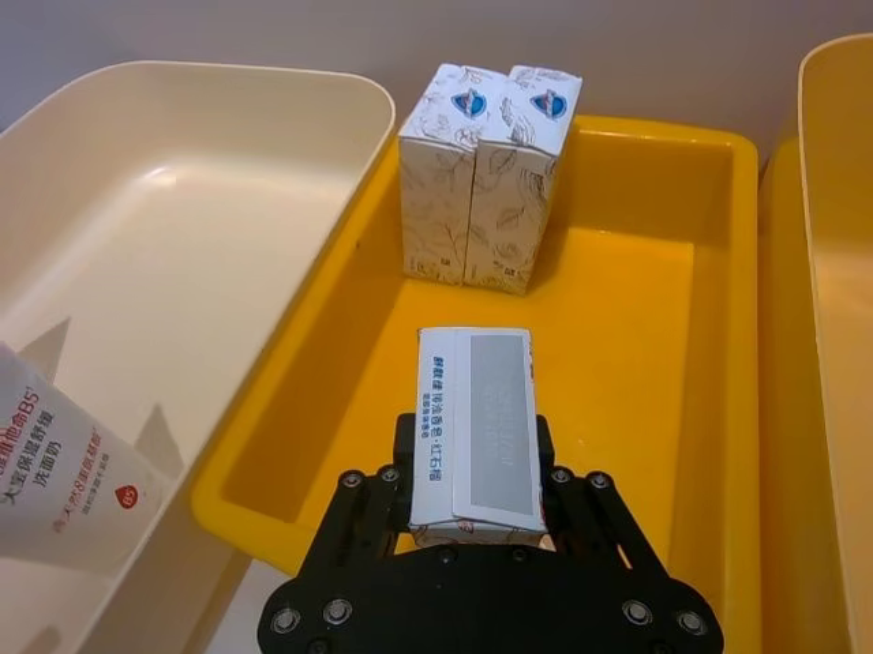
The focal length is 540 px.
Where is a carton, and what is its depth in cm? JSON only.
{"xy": [523, 139], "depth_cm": 22.2}
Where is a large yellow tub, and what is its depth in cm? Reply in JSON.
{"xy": [637, 307], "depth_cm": 29.0}
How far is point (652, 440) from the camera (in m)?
0.25
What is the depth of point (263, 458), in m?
0.21
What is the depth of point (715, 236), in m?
0.26
